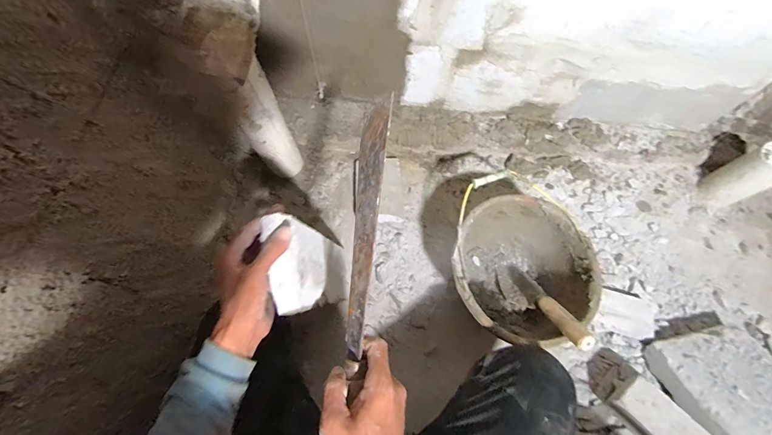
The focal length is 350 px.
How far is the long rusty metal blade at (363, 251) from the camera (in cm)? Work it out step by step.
Edges: (385, 98), (349, 377)
Real size ≈ 33.2 cm
Size in pixels = √((385 - 349)² + (377 - 98)²) = 281 px
Distance = focal length · real size / size in pixels = 350 · 33.2 / 281 = 41.4 cm
